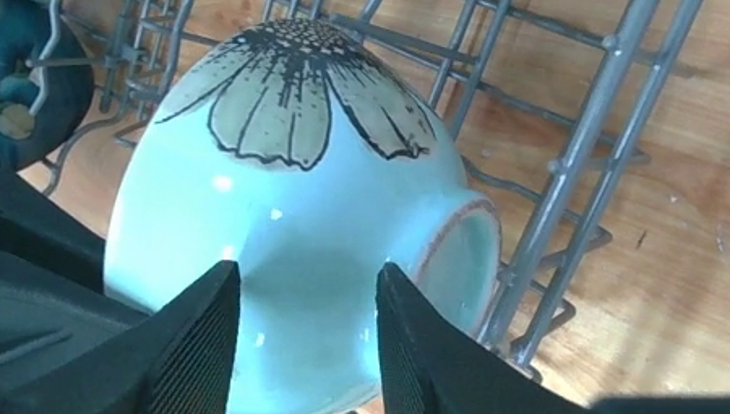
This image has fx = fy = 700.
est. distance the spot at pixel (476,153) to the spot at pixel (219,390) (meters)	0.172
the spot at pixel (612,138) vs the spot at pixel (54,43) closest	spot at pixel (612,138)
which farther the spot at pixel (213,361) or the spot at pixel (476,153)	spot at pixel (476,153)
range the spot at pixel (213,361) to the spot at pixel (612,138) (meters)	0.172
